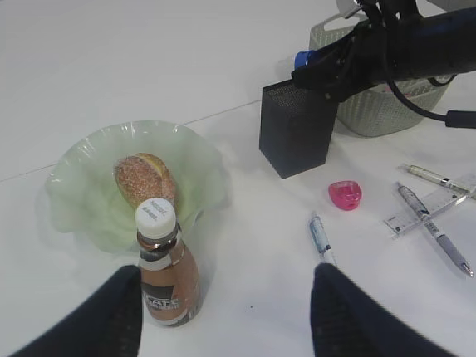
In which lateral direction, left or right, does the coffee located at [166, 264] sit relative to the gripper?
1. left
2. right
1.
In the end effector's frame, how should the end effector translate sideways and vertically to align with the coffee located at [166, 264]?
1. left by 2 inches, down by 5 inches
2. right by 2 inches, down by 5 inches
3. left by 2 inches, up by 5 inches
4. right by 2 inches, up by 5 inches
1.
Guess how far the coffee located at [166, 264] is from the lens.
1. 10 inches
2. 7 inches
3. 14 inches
3.
